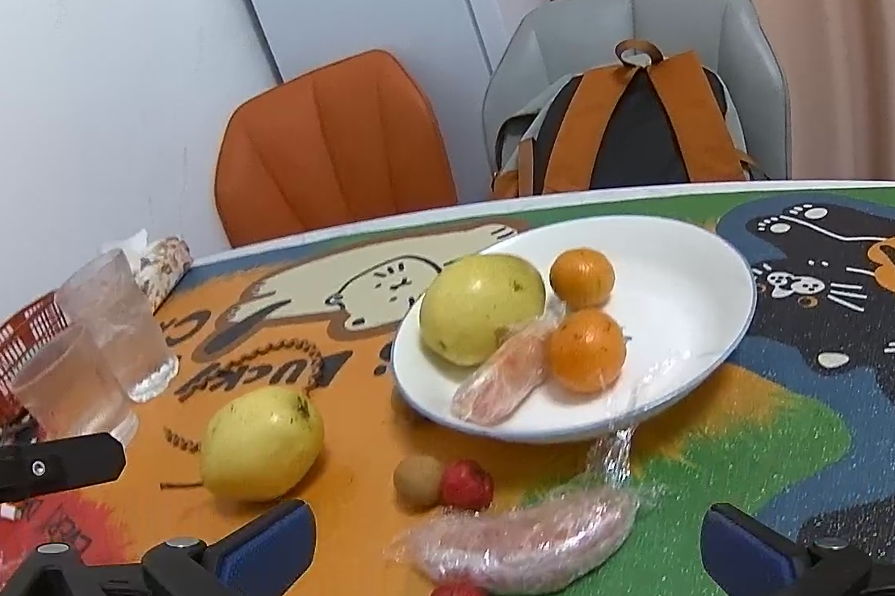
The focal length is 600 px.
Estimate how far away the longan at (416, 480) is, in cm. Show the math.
Real size ≈ 2.5 cm
Endpoints: (414, 505), (420, 455)
Size in the image = √((420 - 414)² + (505 - 455)²) = 50 px
Distance = focal length × real size / size in the image = 600 × 2.5 / 50 = 30.0 cm
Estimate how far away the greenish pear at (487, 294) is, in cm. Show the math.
Real size ≈ 7.8 cm
Endpoints: (424, 348), (527, 261)
Size in the image = √((527 - 424)² + (348 - 261)²) = 135 px
Distance = focal length × real size / size in the image = 600 × 7.8 / 135 = 34.7 cm
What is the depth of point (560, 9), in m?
0.845
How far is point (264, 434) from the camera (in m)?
0.298
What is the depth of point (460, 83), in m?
1.103
